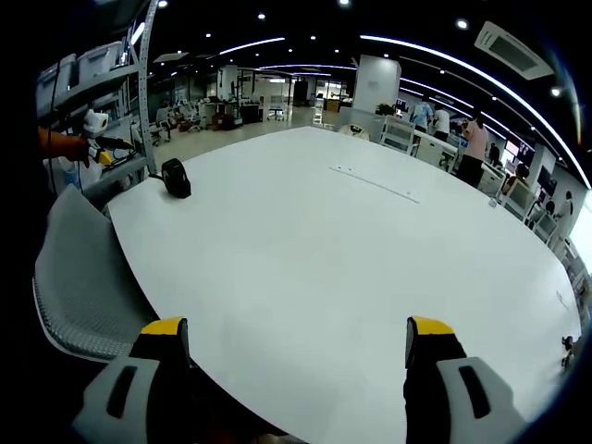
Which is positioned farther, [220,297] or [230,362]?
[220,297]

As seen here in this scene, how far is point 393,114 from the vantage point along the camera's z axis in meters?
2.845

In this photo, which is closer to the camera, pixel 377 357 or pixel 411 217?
pixel 377 357

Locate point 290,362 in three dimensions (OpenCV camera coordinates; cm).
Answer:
(-0.8, 15.0, 18.4)

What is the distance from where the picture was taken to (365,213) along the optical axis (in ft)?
1.388

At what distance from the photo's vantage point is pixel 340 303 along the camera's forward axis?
24.8 centimetres

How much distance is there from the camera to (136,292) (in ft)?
0.735

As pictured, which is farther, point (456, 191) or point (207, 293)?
point (456, 191)

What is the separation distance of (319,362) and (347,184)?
450 mm

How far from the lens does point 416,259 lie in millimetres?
321

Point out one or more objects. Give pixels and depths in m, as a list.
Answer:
- tape measure [177,178]: 0.379 m

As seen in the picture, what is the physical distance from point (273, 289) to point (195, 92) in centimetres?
641.7

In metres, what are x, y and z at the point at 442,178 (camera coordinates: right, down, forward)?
(0.692, -0.241, 0.731)

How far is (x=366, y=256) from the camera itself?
0.320 m

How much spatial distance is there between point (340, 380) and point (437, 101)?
7.014 m

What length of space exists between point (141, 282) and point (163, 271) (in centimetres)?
4.6

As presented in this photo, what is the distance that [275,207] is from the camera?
409 mm

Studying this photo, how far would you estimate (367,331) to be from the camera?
0.217 meters
